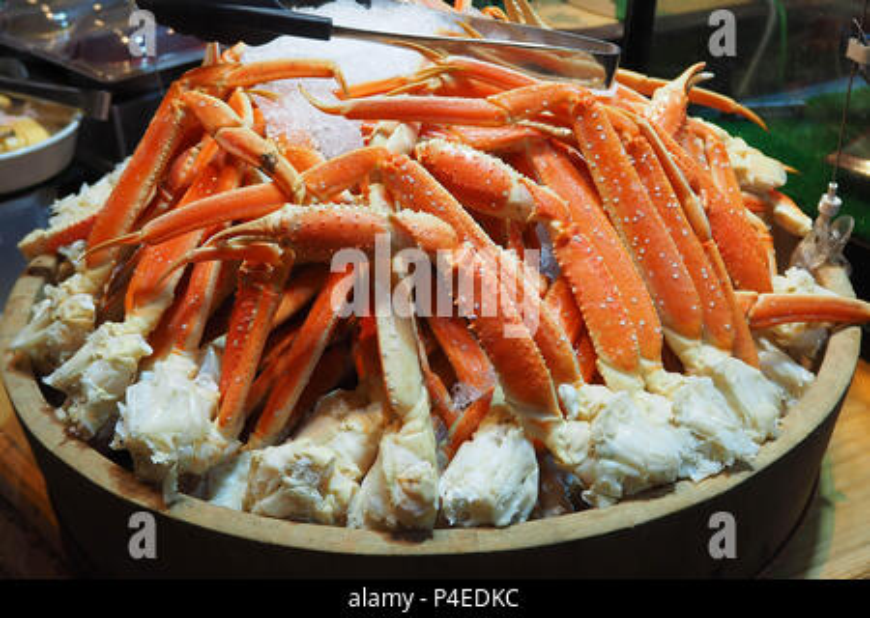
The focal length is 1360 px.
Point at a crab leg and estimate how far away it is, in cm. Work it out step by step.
Location: (256, 199)
Opposite edges: (105, 246), (385, 153)
Span in pixels = √((385 - 105)² + (246 - 153)²) = 295 px
True span ≈ 18.0 cm
Distance = focal length · true span / span in pixels = 1360 · 18.0 / 295 = 83.0 cm
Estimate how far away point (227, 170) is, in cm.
88.9
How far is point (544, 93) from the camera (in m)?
0.869
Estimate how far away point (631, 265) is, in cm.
84.2
